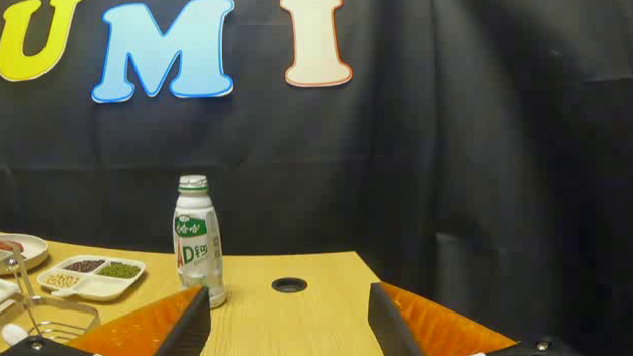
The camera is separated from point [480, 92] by 653 mm.
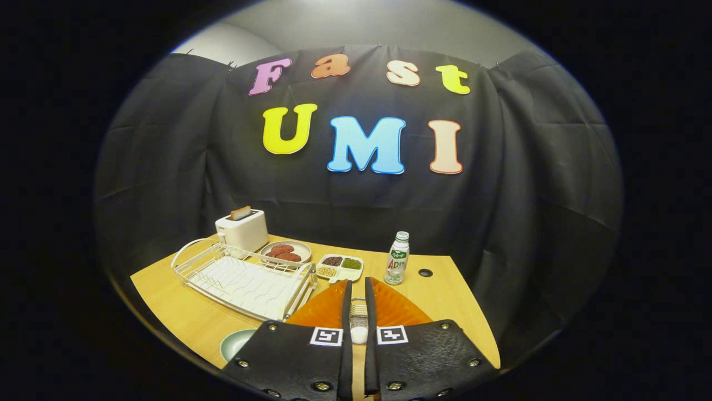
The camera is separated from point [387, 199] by 824 mm.
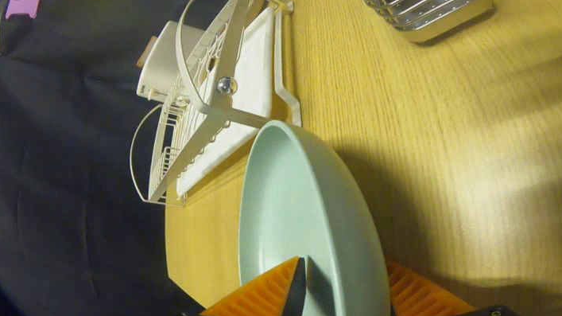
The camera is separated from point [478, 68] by 102 mm.
